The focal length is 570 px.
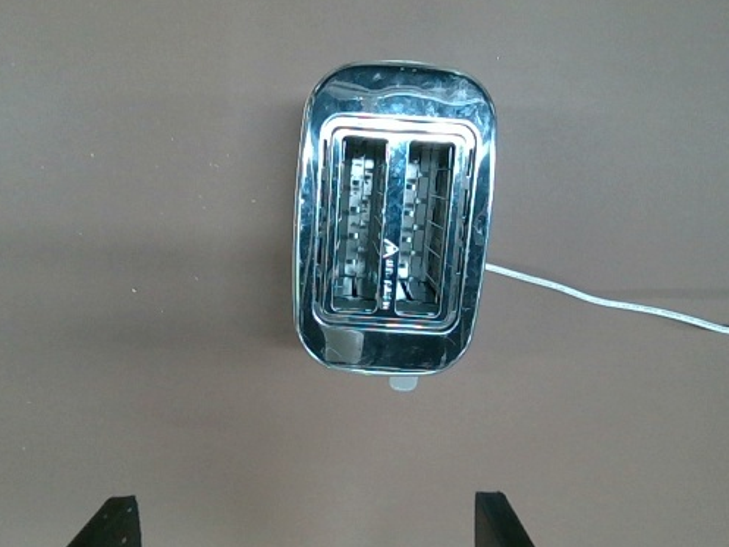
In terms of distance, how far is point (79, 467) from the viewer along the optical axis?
2.215 ft

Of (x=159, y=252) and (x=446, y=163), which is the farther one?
(x=159, y=252)

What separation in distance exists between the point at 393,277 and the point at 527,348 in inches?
10.60

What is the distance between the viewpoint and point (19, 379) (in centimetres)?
65.4

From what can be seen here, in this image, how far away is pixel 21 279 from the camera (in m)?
0.63

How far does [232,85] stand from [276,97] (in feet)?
0.16

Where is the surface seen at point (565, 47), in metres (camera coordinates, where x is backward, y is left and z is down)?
(-0.604, -0.208, -0.234)

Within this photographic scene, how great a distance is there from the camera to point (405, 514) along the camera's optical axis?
694mm

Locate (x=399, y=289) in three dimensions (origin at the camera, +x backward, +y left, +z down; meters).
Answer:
(-0.534, -0.033, 0.015)

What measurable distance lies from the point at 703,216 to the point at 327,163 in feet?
1.46

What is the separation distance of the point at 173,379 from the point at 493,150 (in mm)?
446

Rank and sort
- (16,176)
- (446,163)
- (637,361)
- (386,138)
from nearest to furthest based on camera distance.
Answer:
(386,138)
(446,163)
(16,176)
(637,361)

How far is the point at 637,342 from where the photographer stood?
66.0 cm

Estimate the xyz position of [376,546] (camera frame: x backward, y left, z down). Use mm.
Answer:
(-701, -15, 344)

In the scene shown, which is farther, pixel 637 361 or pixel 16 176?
pixel 637 361

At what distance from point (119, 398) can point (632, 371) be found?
60.7cm

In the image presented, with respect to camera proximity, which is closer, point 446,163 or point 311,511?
point 446,163

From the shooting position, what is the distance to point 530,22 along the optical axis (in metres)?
0.60

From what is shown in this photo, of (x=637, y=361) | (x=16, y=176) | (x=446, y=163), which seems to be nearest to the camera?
(x=446, y=163)

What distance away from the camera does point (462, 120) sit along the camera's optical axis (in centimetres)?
44.0

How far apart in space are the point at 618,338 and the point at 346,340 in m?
0.36

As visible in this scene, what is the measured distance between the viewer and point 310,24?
595 mm

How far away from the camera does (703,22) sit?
0.60 meters
